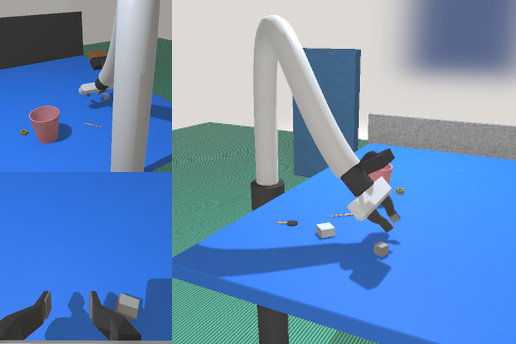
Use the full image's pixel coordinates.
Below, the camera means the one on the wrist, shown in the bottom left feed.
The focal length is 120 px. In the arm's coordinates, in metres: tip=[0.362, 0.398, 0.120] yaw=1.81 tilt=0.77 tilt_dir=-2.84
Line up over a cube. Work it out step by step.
Cube: at (127, 306)
Spot straight below the gripper: (74, 305)
Gap right in the picture ≈ 0.058 m
Gap up in the picture ≈ -0.005 m
Picture right, in the arm's axes = (cos(yaw), sin(yaw)) = (cos(1.81), sin(1.81)) = (-0.237, 0.972)
Picture up, in the arm's axes = (-sin(yaw), cos(yaw)) = (-0.972, -0.237)
Move = gap right * picture right + gap up * picture up = 0.058 * (-0.237, 0.972) + (-0.005) * (-0.972, -0.237) = (-0.009, 0.058) m
Goal = tip + move = (0.362, 0.398) + (-0.009, 0.058) = (0.353, 0.456) m
Length of the move = sqrt((-0.009)^2 + 0.058^2) = 0.059 m
Lined up already (within 0.02 m)? 0.059 >= 0.02, so no
